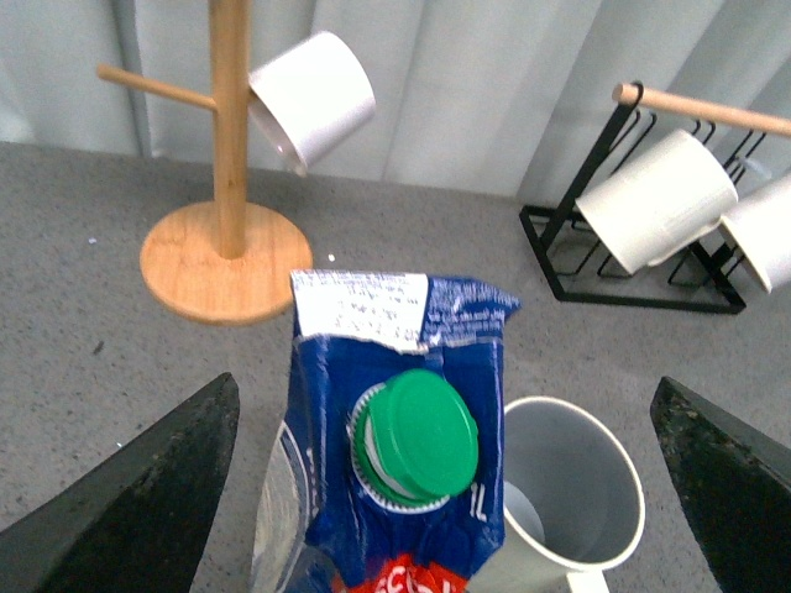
> If this photo were rotated a quarter turn counterclockwise, would the green cap at (415,431) end up above or below the cup? Return JSON.
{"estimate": "below"}
> Cutting away the image from the top down, is the cup gone before the green cap at (415,431)? Return JSON.
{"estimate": "yes"}
> Hauling the cup over to the green cap at (415,431), which side of the cup is the leading side, left or right? Return JSON.
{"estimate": "left"}
